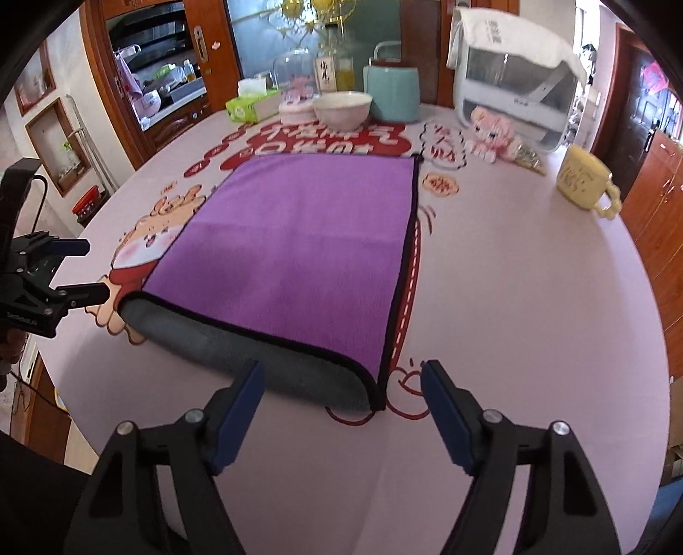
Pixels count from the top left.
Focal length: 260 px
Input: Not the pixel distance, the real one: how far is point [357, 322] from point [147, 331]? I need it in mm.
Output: 212mm.
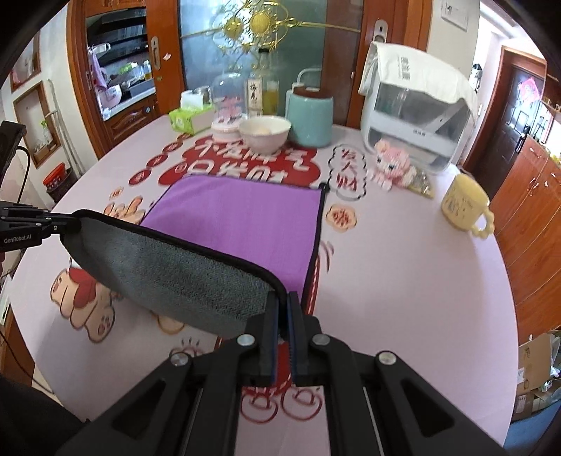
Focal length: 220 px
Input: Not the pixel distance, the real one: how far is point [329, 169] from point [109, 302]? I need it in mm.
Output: 456mm.
